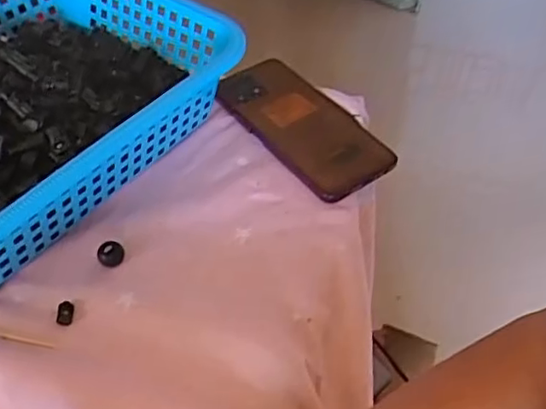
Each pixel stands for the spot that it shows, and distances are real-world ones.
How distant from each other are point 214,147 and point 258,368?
0.646ft

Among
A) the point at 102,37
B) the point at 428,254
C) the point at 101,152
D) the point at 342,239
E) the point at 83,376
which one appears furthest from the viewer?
the point at 428,254

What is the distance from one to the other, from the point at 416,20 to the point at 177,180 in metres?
1.352

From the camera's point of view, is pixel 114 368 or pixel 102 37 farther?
pixel 102 37

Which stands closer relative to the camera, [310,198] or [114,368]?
[114,368]

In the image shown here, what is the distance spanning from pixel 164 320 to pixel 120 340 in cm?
2.9

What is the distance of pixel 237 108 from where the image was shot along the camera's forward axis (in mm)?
532

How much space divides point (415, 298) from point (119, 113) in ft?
6.161

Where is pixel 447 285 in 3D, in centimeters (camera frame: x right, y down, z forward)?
(61.3, 28.4, 222.2)

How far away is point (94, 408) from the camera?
35.6 cm

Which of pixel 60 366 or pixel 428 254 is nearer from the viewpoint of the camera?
pixel 60 366

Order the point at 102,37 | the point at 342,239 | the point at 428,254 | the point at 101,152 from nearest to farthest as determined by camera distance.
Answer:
the point at 101,152, the point at 342,239, the point at 102,37, the point at 428,254

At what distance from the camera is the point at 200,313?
0.401 meters

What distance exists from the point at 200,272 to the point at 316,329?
0.285 ft

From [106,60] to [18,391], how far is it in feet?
0.925

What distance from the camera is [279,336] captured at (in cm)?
39.5

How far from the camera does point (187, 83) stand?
44.0 centimetres

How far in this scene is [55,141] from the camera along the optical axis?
434 millimetres

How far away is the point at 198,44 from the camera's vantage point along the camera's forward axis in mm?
508

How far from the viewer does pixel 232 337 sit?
0.391m

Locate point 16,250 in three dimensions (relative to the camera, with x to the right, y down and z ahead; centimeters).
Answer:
(-16.2, 2.9, 39.5)

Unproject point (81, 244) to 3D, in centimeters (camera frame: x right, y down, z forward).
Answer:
(-13.2, 2.7, 43.0)

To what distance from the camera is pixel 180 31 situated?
0.517 m
